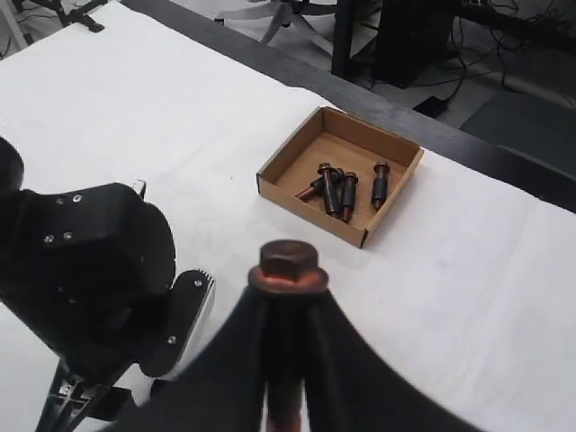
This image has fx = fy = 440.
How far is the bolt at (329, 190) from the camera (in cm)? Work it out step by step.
True size ≈ 7.0 cm
Edges: (324, 163), (334, 217)
Size in pixels = √((334 − 324)² + (217 − 163)²) = 55 px
Depth = focal length × true size ÷ size in pixels = 440 × 7.0 ÷ 55 = 56.0 cm
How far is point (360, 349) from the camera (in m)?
0.085
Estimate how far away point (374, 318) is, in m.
0.459
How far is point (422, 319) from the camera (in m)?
0.460
